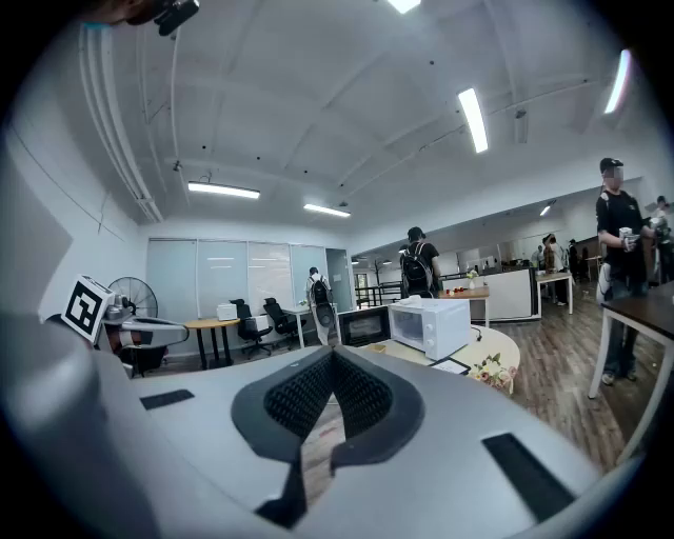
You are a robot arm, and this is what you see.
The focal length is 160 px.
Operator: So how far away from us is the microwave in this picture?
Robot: 0.68 m
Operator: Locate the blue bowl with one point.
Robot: no blue bowl in view
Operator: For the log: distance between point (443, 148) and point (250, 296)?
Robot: 5.67 m
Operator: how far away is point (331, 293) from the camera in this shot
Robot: 3.21 m
